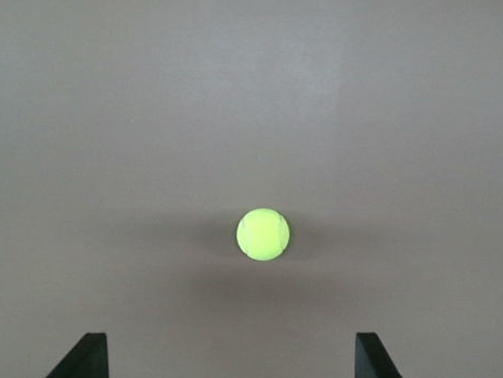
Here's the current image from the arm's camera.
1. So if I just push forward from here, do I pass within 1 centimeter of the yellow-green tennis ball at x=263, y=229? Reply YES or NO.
NO
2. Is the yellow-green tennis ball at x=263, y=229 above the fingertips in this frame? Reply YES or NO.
YES
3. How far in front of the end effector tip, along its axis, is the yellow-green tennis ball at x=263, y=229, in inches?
13.5 inches
